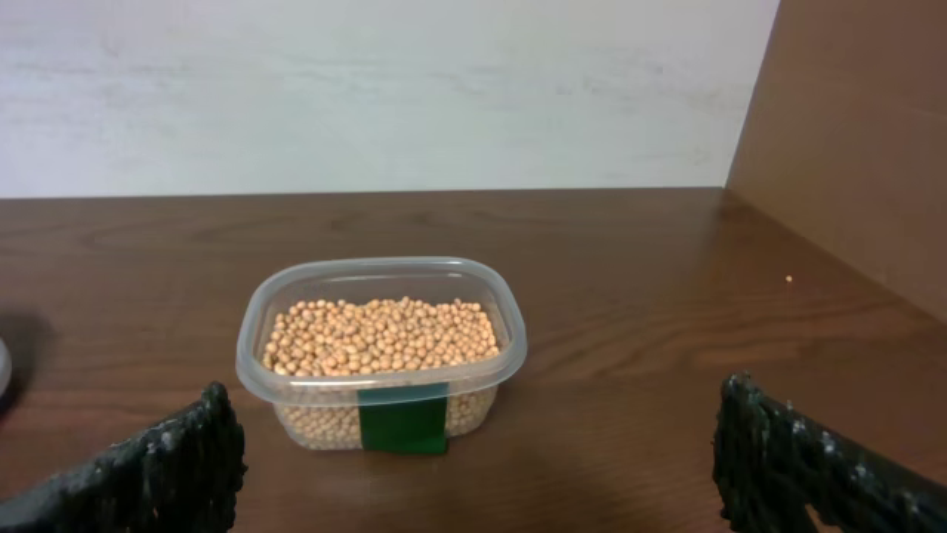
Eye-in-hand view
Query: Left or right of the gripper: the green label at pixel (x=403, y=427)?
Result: Left
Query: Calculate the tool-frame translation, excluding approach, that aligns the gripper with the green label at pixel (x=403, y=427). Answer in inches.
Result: Left: 1.4 inches; down: 4.7 inches
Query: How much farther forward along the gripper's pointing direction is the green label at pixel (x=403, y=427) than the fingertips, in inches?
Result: 5.1 inches
